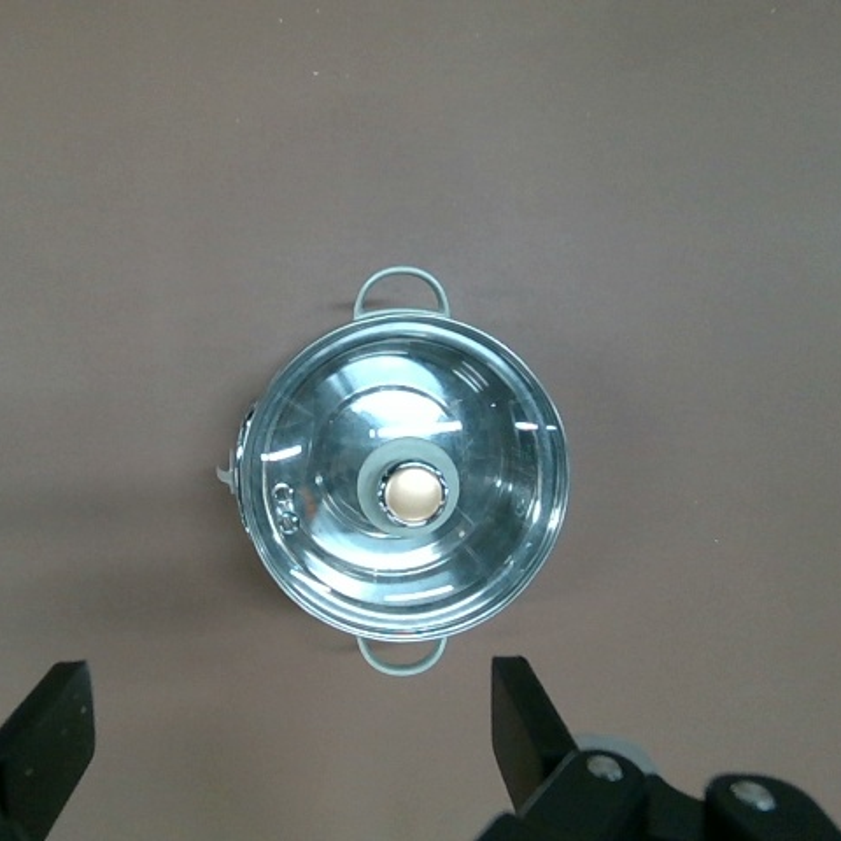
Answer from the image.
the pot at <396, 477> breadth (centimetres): 24
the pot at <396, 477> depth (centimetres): 45
